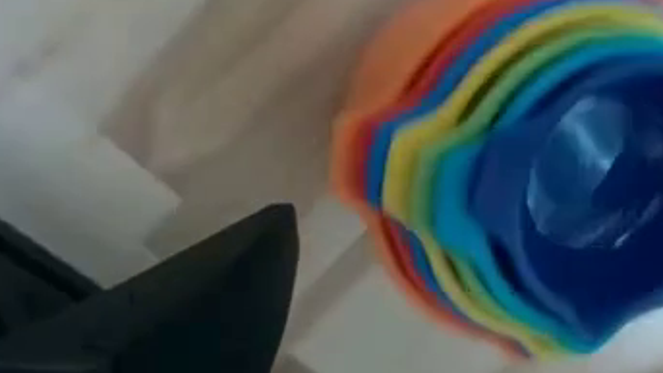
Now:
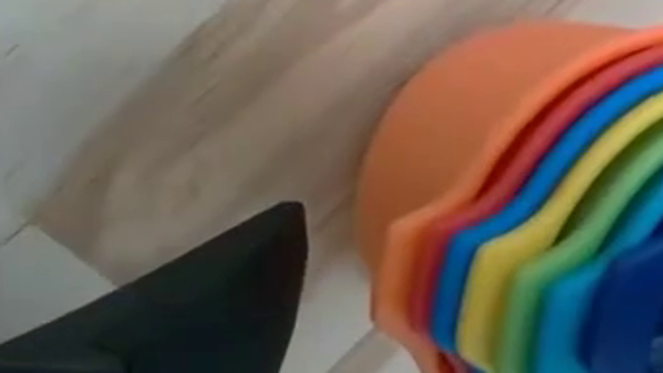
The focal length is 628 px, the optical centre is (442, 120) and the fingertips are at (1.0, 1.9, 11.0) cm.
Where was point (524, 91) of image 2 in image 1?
[441, 22]
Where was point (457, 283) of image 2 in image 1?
[380, 159]
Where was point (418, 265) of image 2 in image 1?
[354, 148]
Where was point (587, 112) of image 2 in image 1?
[481, 34]
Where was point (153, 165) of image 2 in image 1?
[188, 93]
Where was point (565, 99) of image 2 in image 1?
[467, 25]
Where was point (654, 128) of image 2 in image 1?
[530, 44]
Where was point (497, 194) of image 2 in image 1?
[413, 95]
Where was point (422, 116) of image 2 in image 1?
[387, 53]
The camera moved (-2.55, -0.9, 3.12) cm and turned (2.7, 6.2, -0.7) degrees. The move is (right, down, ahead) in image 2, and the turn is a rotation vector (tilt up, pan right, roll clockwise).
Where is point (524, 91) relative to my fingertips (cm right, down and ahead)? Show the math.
Same point in image 1: (441, 22)
Lens distortion: small
Corrected for the turn = (441, 22) rotated by (-2.7, -6.2, 0.7) degrees = (374, 51)
Shift in x = 374 - 524 = -150 px
Pixels from centre = 374 - 442 = -68 px
Depth = (focal length * move right - pixels from centre * move ahead) / shift = (628 * (-2.55) - (-68) * 3.12) / (-150) = (-1601.4 - (-212.16)) / (-150) = -1389.24 / (-150) = 9.3 cm
Right of the camera = (x - centre x) * depth / focal length = (524 - 442) * 9.3 / 628 = 1.2 cm
Down from the camera = (y - centre y) * depth / focal length = (91 - 120) * 9.3 / 628 = -0.4 cm
Offset = (right, down, depth) - fingertips = (1.2, -0.4, 9.3) - (1.0, 1.9, 11.0) = (0.2, -2.3, -1.7) cm
Between the fingers? no
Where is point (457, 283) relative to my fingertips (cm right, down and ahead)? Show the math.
Same point in image 1: (380, 159)
Lens distortion: small
Corrected for the turn = (380, 159) rotated by (-2.7, -6.2, 0.7) degrees = (309, 189)
Shift in x = 309 - 457 = -148 px
Pixels from centre = 309 - 442 = -133 px
Depth = (focal length * move right - pixels from centre * move ahead) / shift = (628 * (-2.55) - (-133) * 3.12) / (-148) = (-1601.4 - (-414.96)) / (-148) = -1186.44 / (-148) = 8.0 cm
Right of the camera = (x - centre x) * depth / focal length = (457 - 442) * 8.0 / 628 = 0.2 cm
Down from the camera = (y - centre y) * depth / focal length = (283 - 120) * 8.0 / 628 = 2.1 cm
Offset = (right, down, depth) - fingertips = (0.2, 2.1, 8.0) - (1.0, 1.9, 11.0) = (-0.8, 0.2, -3.0) cm
Between the fingers? maybe
